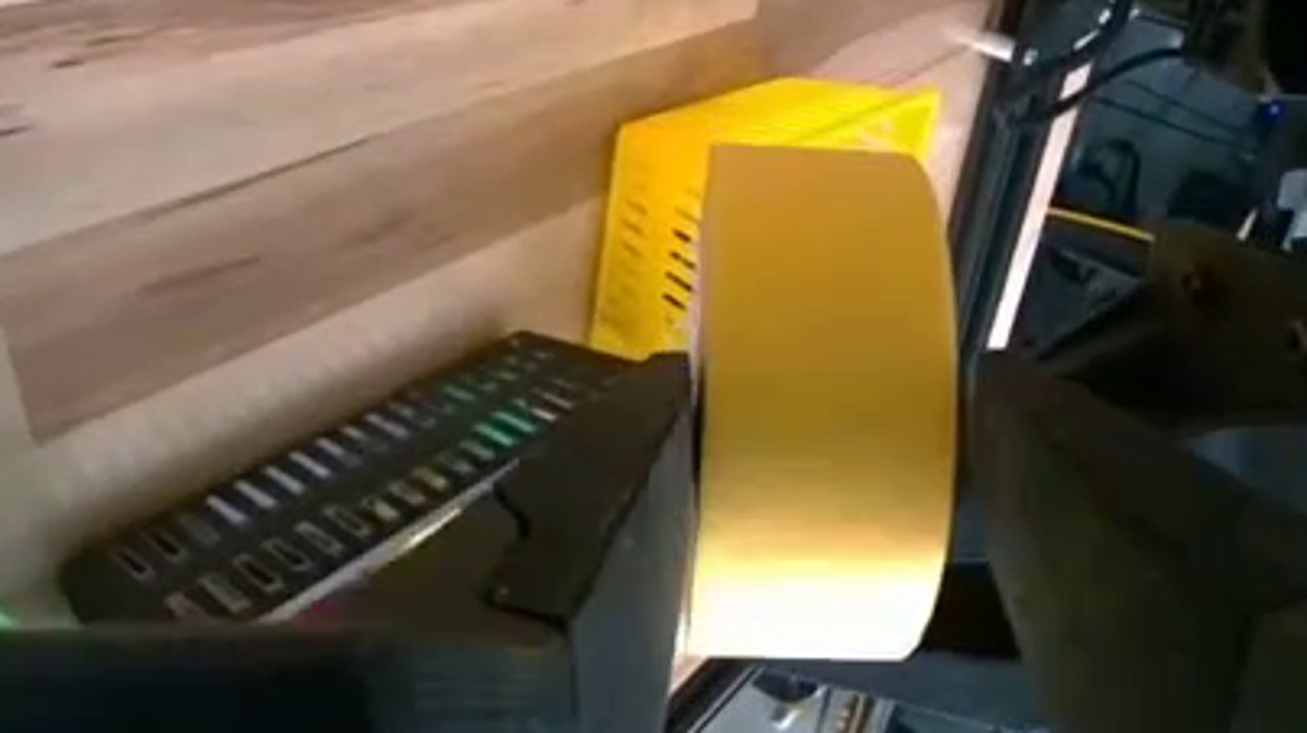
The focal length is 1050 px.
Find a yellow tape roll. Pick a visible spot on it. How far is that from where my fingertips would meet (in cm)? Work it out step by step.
Where the fingertips would meet: pixel (845, 394), depth: about 10.9 cm
Yellow tape roll: pixel (825, 261), depth: about 10.9 cm
Forward = object depth - fingertip depth = 10.9 - 10.9 = 0.0 cm
Right of the fingertips: about -0.2 cm
Down from the fingertips: about -1.4 cm
Straight-line distance = sqrt(forward^2 + right^2 + down^2) = sqrt(0.0^2 + (-0.2)^2 + (-1.4)^2) = 1.4 cm
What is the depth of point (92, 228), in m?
0.194
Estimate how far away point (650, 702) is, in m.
0.084
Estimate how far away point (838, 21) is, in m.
0.397
